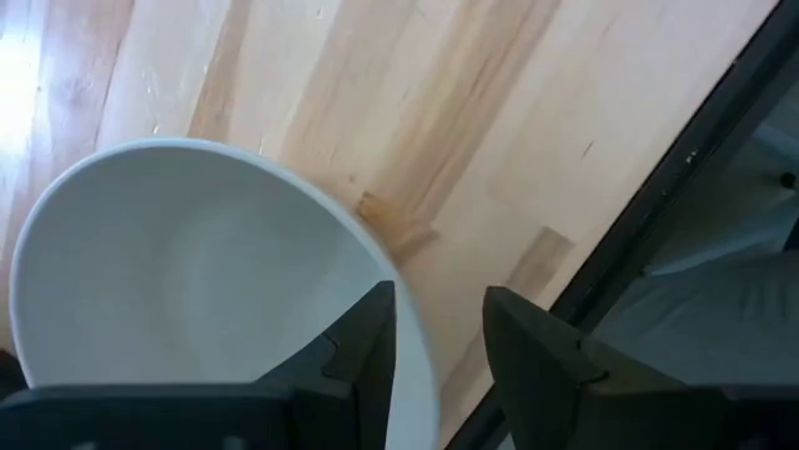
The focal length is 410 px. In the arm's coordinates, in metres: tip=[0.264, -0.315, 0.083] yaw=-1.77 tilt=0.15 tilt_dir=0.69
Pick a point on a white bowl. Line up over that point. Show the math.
White bowl: pixel (195, 261)
Going straight down, the gripper lands at: (447, 220)
Offset right in the image ≈ -0.129 m
Offset up in the image ≈ -0.022 m
Image right, in the arm's axes = (cos(yaw), sin(yaw)) = (cos(-1.77), sin(-1.77)) = (-0.198, -0.980)
Image up, in the arm's axes = (-sin(yaw), cos(yaw)) = (0.980, -0.198)
Move = offset right * image right + offset up * image up = -0.129 * (-0.198, -0.980) + (-0.022) * (0.980, -0.198) = (0.004, 0.131) m
Goal = tip + move = (0.264, -0.315) + (0.004, 0.131) = (0.268, -0.184) m
Length of the move = sqrt(0.004^2 + 0.131^2) = 0.131 m
Lined up already (within 0.02 m)? 0.131 >= 0.02, so no
